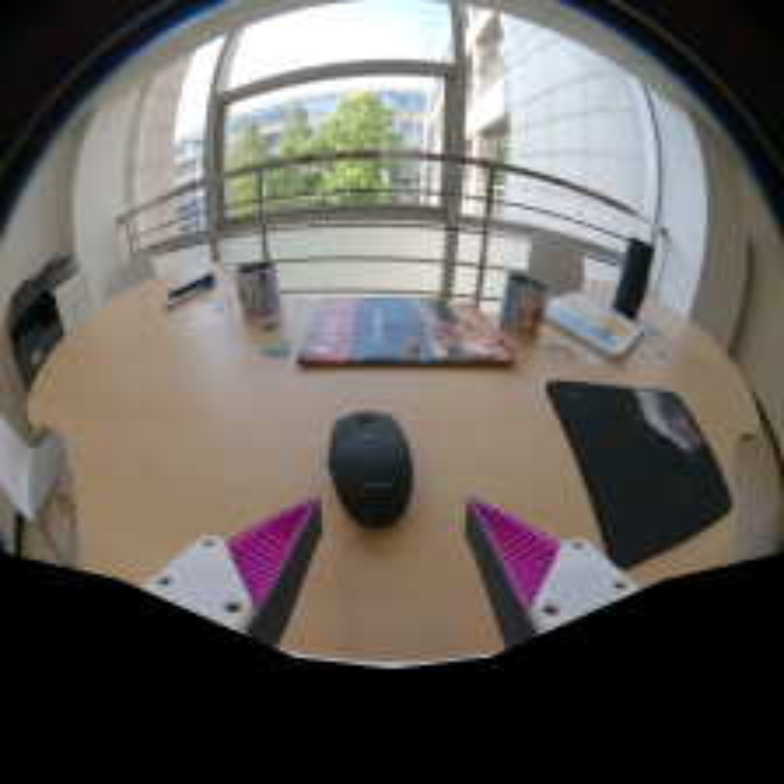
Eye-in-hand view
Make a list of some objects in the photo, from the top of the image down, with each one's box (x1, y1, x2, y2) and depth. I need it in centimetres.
white chair: [528, 231, 584, 298], 118.6 cm
black cylindrical speaker: [612, 238, 654, 318], 54.3 cm
printed mug: [500, 270, 553, 336], 40.3 cm
white paper booklet: [546, 294, 644, 360], 46.6 cm
large hardcover book: [298, 298, 514, 368], 42.8 cm
black computer mouse: [329, 413, 413, 528], 22.1 cm

